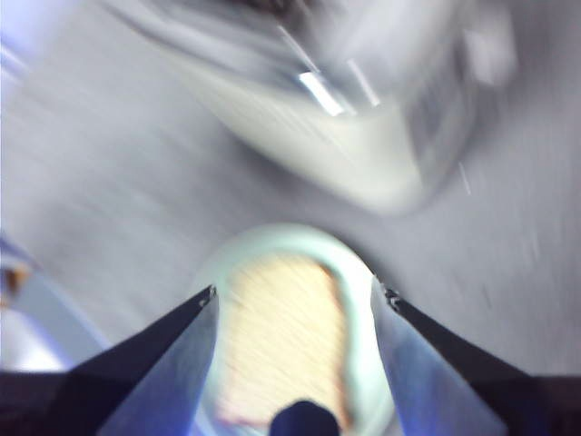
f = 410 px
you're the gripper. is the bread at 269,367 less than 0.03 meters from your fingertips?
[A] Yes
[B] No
[B] No
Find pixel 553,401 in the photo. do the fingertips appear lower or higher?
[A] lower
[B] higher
[B] higher
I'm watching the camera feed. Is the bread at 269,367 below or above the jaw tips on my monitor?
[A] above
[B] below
[B] below
